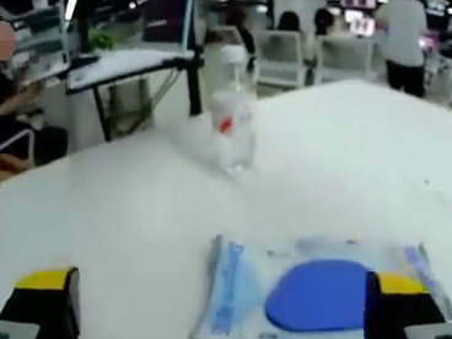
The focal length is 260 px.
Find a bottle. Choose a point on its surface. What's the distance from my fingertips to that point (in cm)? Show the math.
Where the fingertips would meet: at (240, 264), depth ≈ 12.8 cm
Bottle: at (232, 101), depth ≈ 32.7 cm
Ahead = object depth - fingertip depth = 32.7 - 12.8 = 19.9 cm
Right of the fingertips ≈ 0.7 cm
Down from the fingertips ≈ -12.8 cm
Distance = √(ahead² + right² + down²) = √(19.9² + 0.7² + (-12.8)²) = 23.7 cm
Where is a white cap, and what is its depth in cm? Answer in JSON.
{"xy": [235, 54], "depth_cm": 31.2}
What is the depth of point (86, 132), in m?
1.563
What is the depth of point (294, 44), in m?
1.969
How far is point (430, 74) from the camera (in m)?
2.234
